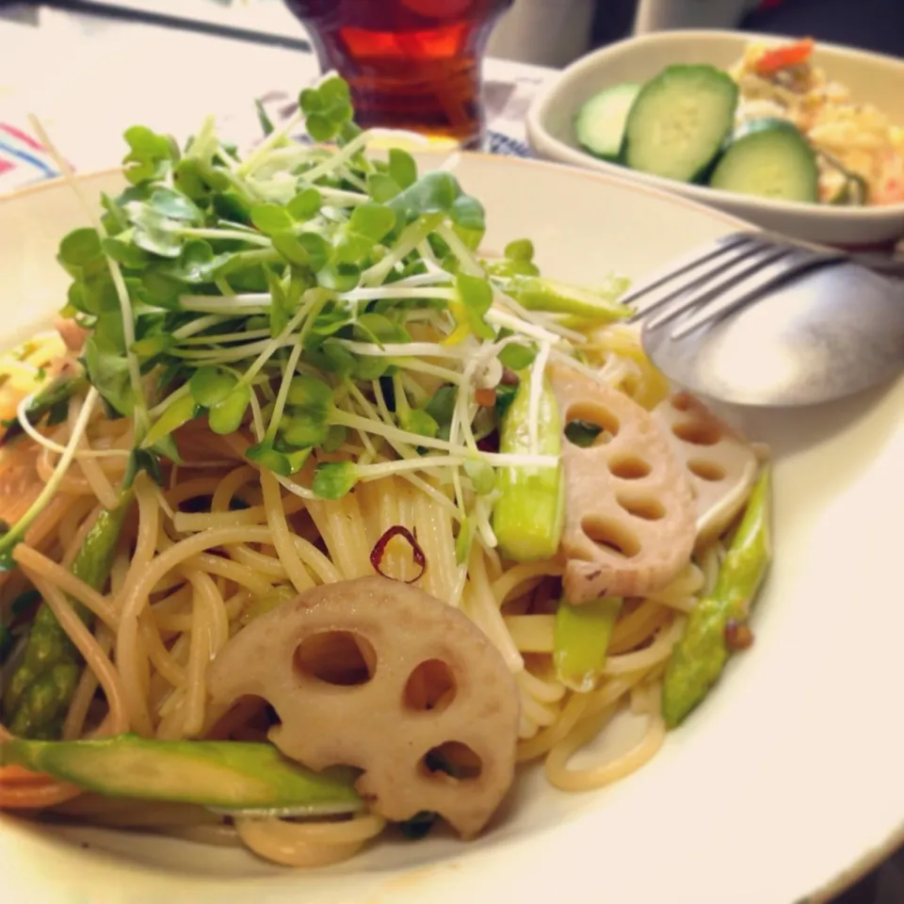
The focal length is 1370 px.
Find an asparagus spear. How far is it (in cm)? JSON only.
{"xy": [720, 611], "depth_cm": 24.6}
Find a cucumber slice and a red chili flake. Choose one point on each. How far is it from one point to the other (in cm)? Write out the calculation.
Cucumber slice: pixel (680, 121), depth ≈ 38.9 cm
Red chili flake: pixel (382, 549), depth ≈ 23.6 cm
Gap in the image plane ≈ 13.5 cm
Depth gap = 38.9 - 23.6 = 15.3 cm
Distance = √(gap in the image plane² + depth gap²) = √(13.5² + 15.3²) = 20.4 cm
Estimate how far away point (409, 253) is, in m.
0.259
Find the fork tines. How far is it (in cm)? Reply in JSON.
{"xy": [720, 279], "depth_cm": 28.8}
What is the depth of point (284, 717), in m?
0.224
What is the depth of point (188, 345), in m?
0.243
